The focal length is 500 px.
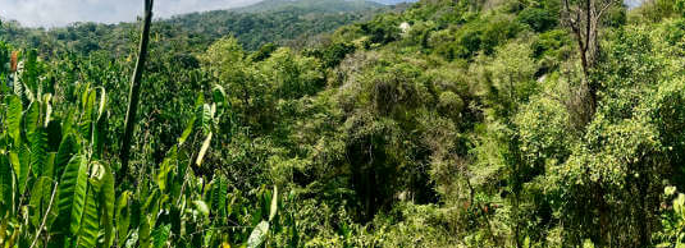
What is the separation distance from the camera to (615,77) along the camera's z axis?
9134 mm

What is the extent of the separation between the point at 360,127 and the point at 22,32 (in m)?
23.4

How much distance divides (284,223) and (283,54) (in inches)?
643

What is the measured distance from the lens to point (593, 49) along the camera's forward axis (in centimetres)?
990

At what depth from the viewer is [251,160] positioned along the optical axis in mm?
11318

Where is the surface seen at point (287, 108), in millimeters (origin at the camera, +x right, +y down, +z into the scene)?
(-1625, -522, 15515)

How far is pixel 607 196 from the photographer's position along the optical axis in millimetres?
9403

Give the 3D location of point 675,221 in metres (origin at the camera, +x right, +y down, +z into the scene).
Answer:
(5.59, 1.63, 8.05)

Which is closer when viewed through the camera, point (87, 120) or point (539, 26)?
point (87, 120)

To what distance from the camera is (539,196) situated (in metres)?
10.7

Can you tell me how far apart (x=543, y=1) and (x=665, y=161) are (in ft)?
83.3

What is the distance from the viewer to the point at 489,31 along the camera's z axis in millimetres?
27188

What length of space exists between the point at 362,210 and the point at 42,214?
570 inches

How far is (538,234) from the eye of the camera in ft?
34.8

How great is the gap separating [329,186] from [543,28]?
66.7ft

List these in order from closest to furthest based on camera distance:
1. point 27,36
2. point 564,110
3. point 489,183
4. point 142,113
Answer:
point 142,113
point 564,110
point 489,183
point 27,36

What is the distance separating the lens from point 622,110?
29.3 feet

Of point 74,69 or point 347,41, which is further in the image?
point 347,41

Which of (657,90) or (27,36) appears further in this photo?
(27,36)

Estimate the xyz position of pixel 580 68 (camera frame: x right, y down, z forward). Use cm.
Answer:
(538, -126, 1081)

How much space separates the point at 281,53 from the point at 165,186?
55.7 feet

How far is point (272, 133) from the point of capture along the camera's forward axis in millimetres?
15062

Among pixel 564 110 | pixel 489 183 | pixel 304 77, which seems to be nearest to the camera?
pixel 564 110
